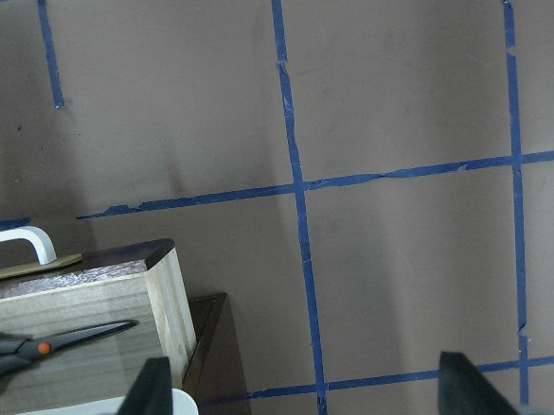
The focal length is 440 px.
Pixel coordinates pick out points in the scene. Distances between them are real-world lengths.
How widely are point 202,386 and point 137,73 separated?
0.321 metres

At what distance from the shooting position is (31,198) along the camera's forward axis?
48.3 centimetres

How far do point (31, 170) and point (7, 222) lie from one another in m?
0.067

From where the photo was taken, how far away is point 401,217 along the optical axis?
0.490 meters

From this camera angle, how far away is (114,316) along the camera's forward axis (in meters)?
0.347

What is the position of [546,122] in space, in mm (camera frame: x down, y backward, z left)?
(-91, -475, -289)

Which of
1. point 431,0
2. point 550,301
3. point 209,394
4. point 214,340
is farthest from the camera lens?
point 550,301

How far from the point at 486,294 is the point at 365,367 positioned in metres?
0.161

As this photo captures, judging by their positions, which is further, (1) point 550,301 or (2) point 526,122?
(1) point 550,301

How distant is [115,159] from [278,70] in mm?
201

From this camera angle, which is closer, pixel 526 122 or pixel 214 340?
pixel 214 340

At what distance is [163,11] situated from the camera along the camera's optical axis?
45.5 centimetres

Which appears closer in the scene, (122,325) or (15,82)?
(122,325)

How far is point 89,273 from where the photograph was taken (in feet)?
1.114

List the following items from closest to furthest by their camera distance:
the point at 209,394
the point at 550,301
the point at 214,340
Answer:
the point at 209,394 < the point at 214,340 < the point at 550,301

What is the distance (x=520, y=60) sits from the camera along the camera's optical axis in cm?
46.5

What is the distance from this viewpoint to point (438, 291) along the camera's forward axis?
50.3 cm

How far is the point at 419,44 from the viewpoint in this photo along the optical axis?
1.517ft

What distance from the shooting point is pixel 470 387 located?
0.123 m

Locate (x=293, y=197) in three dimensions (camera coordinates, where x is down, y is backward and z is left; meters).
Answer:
(-0.011, -0.485, -0.018)

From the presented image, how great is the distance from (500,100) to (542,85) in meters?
0.046

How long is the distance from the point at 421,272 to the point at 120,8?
0.432m

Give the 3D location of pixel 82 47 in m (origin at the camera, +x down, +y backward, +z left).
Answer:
(-0.169, -0.459, 0.204)
